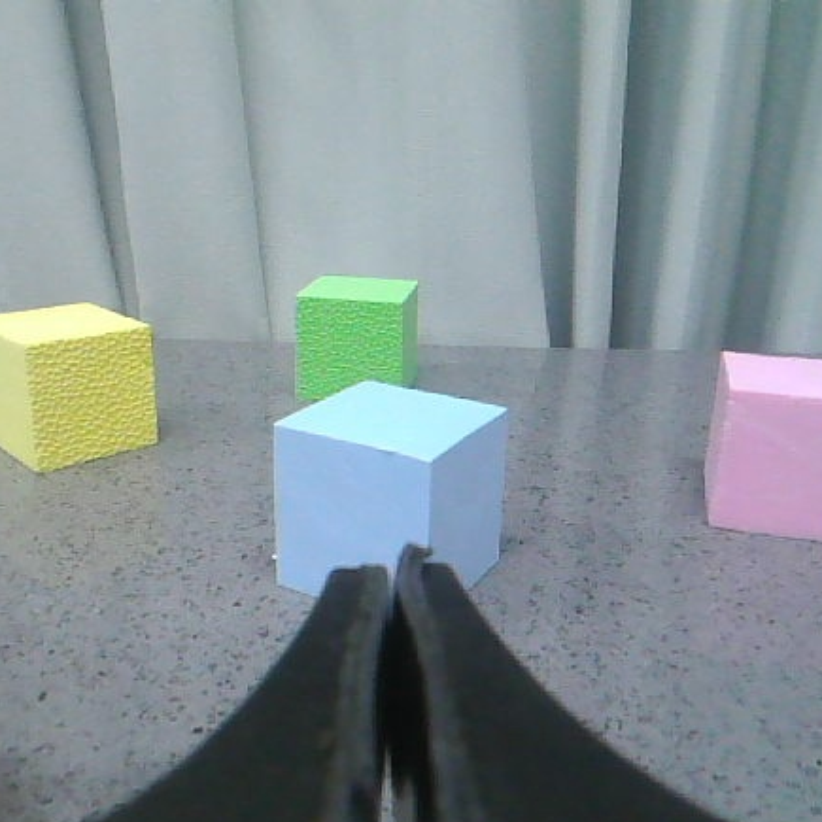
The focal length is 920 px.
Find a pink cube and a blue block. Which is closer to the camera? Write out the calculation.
Pink cube: pixel (805, 429), depth: about 35.5 cm
Blue block: pixel (384, 467), depth: about 28.9 cm
Compare the depths: 28.9 < 35.5
Closer: blue block
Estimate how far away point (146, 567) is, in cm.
33.5
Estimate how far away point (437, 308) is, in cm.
63.9
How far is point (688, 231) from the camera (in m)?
0.636
